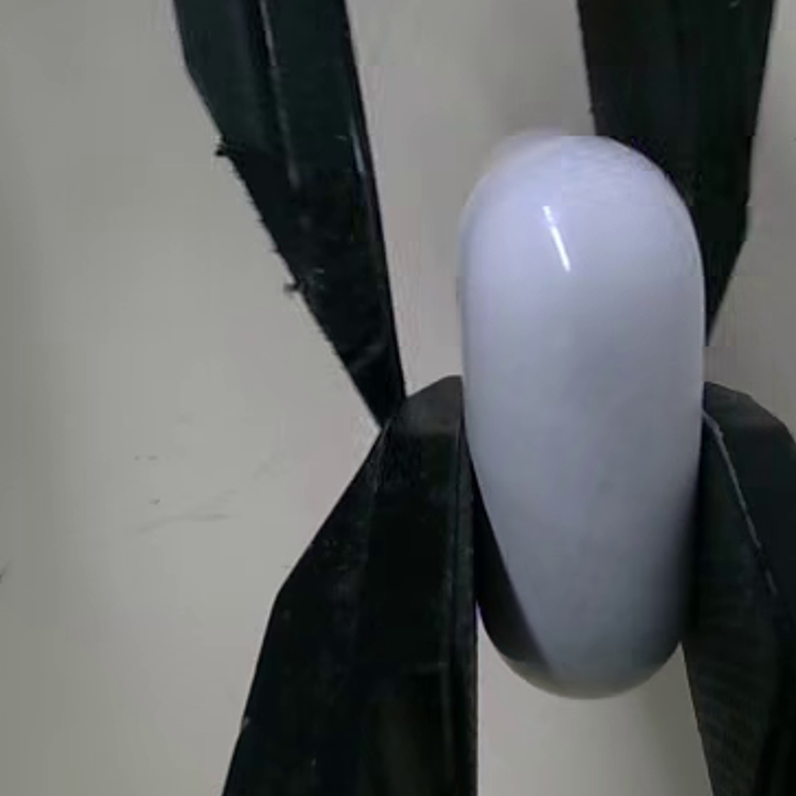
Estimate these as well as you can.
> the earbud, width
1.9 cm
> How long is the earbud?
4.8 cm
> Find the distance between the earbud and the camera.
6.5 cm
